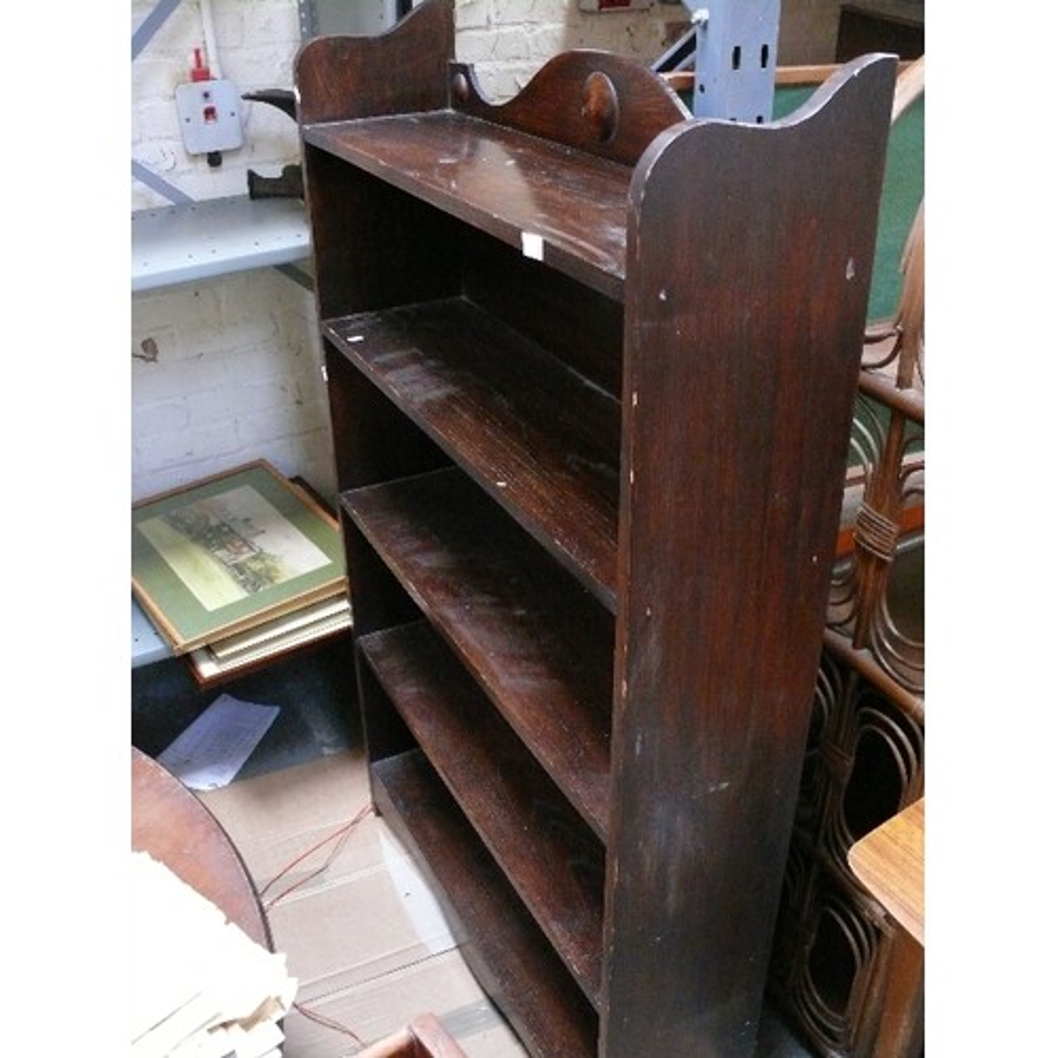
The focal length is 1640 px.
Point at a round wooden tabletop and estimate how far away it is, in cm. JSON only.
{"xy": [193, 845], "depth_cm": 261.9}
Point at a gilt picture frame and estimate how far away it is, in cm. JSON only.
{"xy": [231, 555], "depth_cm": 343.0}
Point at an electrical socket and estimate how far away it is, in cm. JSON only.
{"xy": [210, 115], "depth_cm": 328.2}
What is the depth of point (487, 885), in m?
3.168
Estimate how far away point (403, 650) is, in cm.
329.1
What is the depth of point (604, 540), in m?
2.382
